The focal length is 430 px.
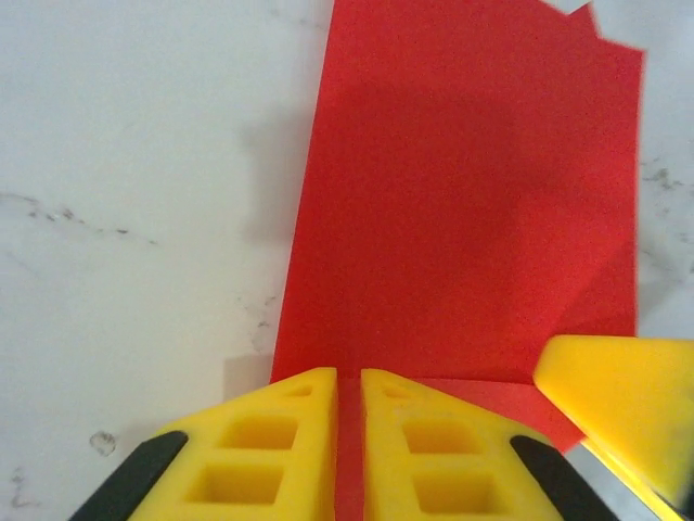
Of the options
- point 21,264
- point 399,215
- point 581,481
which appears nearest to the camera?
point 581,481

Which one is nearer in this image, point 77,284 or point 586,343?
point 77,284

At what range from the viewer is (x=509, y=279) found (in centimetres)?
11.9

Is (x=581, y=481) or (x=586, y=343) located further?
(x=586, y=343)

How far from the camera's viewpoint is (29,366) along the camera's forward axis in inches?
2.99

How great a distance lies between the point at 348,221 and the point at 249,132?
0.029m

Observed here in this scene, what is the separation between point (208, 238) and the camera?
0.282 ft

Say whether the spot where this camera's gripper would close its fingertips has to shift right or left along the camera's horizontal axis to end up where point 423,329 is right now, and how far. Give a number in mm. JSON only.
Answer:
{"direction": "right", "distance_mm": 19}

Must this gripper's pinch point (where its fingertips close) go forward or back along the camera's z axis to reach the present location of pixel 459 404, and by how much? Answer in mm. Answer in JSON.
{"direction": "back", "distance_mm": 23}

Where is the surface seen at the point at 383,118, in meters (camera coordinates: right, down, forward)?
(0.009, -0.033, 0.100)

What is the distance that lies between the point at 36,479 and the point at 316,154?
83 mm

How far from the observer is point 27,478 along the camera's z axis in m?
0.078

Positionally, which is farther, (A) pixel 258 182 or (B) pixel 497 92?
(B) pixel 497 92

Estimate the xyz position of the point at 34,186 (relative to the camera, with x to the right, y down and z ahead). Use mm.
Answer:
(-54, -13, 73)

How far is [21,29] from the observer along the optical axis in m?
0.070

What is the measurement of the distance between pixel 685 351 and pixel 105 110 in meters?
0.126

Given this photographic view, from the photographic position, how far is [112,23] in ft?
0.246

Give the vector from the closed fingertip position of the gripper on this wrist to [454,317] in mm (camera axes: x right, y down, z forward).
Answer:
(28, -14, 17)

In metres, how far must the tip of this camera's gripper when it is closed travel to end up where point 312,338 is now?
0.014

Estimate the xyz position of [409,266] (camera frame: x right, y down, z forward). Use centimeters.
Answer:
(1.6, 0.2, 10.6)

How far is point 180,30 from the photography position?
8.0cm

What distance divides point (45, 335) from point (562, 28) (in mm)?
146

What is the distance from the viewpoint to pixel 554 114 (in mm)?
120

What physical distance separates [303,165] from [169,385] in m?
0.054

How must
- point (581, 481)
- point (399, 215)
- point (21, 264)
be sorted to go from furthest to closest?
point (399, 215), point (21, 264), point (581, 481)

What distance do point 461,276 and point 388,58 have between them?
0.057 meters

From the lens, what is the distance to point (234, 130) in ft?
0.281
